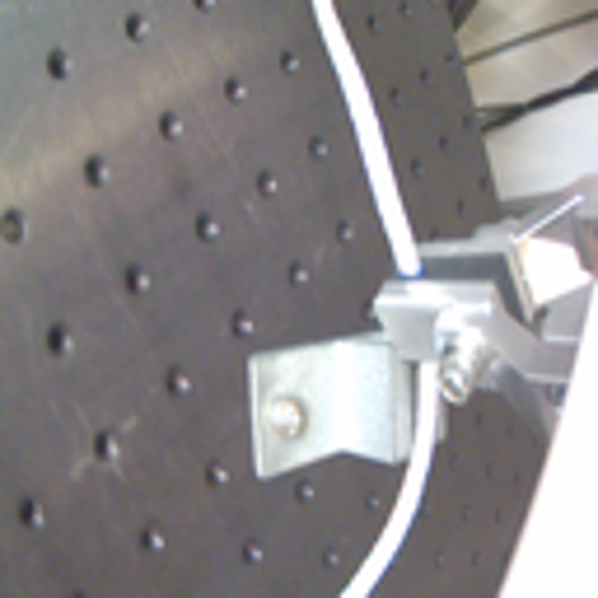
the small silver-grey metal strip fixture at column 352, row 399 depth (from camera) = 16.2 cm
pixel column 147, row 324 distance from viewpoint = 13.0 cm
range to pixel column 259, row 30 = 15.2 cm
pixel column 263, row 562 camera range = 15.1 cm
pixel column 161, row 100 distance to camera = 13.2 cm
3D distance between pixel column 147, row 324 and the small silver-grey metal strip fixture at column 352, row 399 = 7.0 cm
